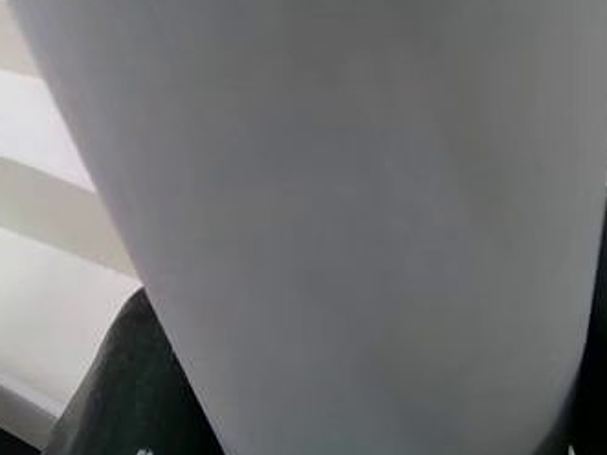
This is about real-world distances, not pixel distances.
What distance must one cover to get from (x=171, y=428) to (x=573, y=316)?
0.109ft

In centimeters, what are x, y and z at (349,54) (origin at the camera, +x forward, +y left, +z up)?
(5.2, -0.3, 1.2)

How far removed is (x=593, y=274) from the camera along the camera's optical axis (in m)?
0.06

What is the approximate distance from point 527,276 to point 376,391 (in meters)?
0.01

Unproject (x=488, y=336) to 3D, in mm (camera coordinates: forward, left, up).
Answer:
(54, -13, -8)

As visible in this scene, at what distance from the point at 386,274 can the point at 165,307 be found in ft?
0.06

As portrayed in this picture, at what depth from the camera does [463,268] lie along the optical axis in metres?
0.05

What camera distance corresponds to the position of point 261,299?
0.05 meters

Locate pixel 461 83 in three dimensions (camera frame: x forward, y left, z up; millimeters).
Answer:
(54, -12, 11)

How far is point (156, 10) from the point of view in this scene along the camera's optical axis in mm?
51

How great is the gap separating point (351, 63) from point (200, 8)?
0.01 metres

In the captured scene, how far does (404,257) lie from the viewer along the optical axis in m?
0.05

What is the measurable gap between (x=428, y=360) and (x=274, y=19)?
0.03 meters

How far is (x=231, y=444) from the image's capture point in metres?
0.06

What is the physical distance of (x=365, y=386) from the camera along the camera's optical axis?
0.06 meters

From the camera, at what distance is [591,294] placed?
6.2 cm

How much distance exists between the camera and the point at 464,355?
54 mm
